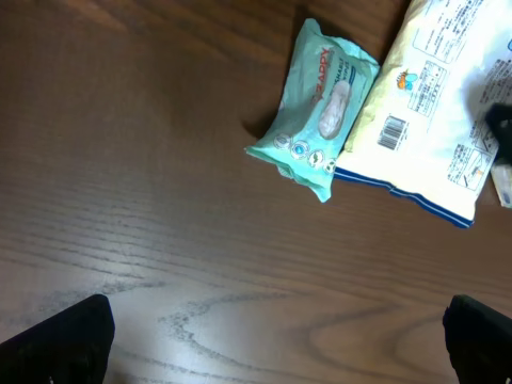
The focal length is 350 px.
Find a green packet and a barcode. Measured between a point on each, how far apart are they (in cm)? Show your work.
Green packet: pixel (333, 68), depth ≈ 24.9 cm
Barcode: pixel (393, 131), depth ≈ 26.8 cm
Difference in the image plane ≈ 6.5 cm
Depth difference = 26.8 - 24.9 = 1.9 cm
Straight-line distance = √(difference in the image plane² + depth difference²) = √(6.5² + 1.9²) = 6.8 cm
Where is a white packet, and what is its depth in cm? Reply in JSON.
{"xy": [420, 148], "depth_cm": 26.7}
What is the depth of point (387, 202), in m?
0.319
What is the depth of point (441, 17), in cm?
25.7
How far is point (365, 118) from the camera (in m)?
0.273
